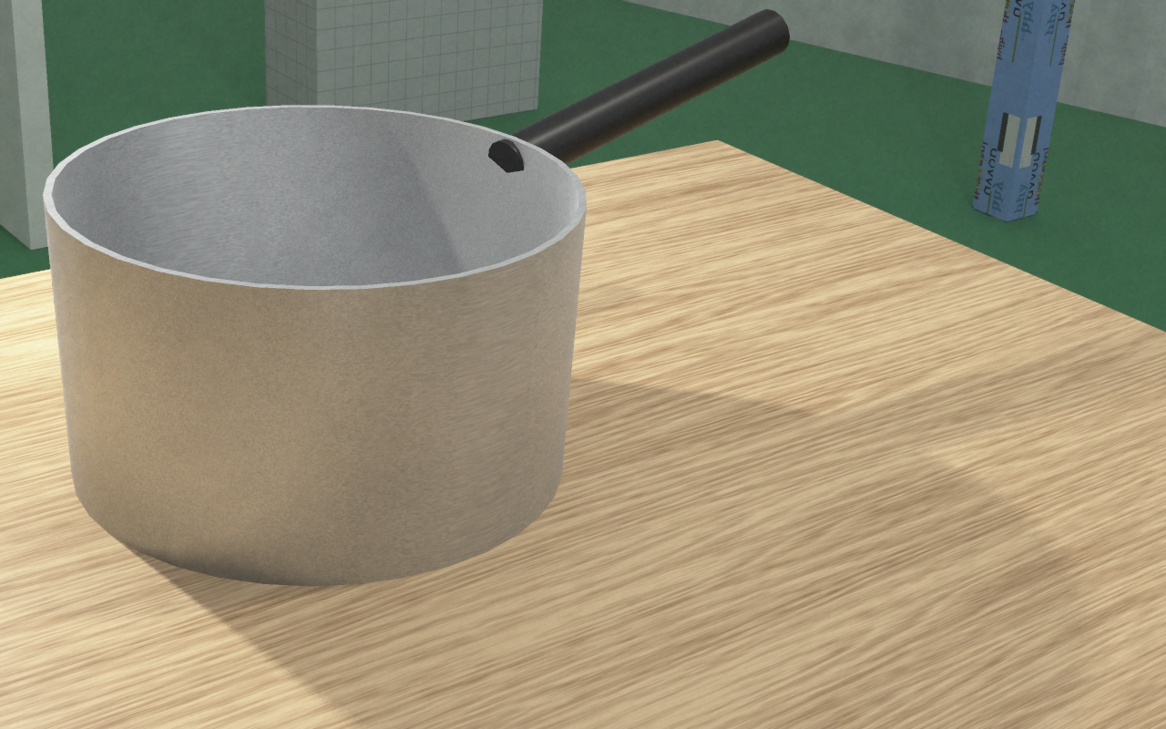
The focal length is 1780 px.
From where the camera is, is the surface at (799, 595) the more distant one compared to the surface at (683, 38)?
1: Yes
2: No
2
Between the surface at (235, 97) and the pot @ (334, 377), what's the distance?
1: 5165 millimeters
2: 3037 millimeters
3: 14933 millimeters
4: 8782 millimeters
2
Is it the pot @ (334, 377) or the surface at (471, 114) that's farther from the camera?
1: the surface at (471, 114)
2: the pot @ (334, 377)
1
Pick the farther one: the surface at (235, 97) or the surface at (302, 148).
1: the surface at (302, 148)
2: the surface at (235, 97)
2
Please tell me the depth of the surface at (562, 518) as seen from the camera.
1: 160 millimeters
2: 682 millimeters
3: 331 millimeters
2
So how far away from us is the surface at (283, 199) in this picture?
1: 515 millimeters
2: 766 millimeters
2
